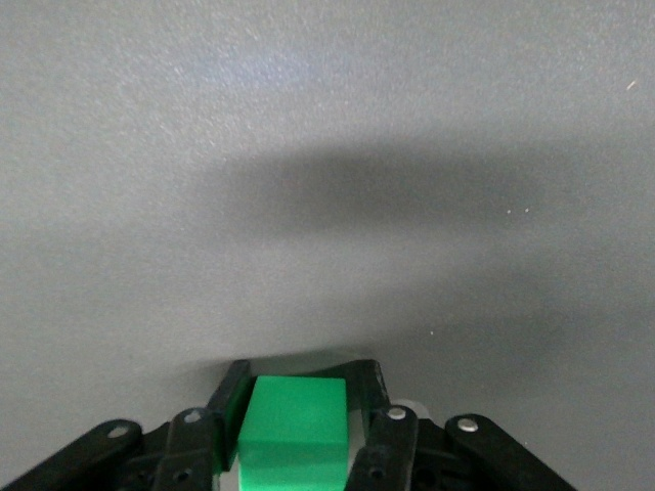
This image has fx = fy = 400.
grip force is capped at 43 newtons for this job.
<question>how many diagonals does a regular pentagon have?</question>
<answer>five diagonals</answer>
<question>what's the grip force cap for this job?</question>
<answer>the grip force is capped at 43 newtons.</answer>
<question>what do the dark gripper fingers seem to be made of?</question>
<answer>black plastic, by the look of it</answer>
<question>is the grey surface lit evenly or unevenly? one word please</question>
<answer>unevenly</answer>
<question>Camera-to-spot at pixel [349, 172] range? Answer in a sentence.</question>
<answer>It's roughly 5.2 inches from the lens.</answer>
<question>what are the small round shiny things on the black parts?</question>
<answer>metal screw heads</answer>
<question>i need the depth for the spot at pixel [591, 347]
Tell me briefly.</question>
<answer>About 5.8 inches.</answer>
